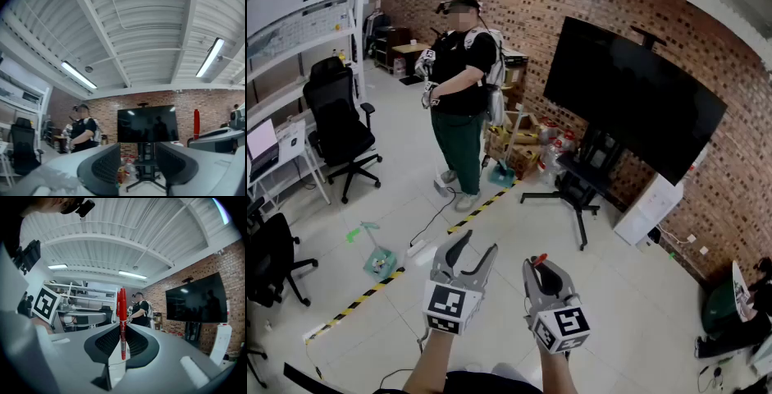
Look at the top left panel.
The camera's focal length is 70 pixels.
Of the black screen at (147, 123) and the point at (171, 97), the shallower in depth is the black screen at (147, 123).
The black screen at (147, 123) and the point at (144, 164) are 1.3 m apart.
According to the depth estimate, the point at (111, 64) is 2.4 m from the camera.
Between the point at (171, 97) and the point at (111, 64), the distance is 2.6 m.
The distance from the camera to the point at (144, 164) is 1.6 m.
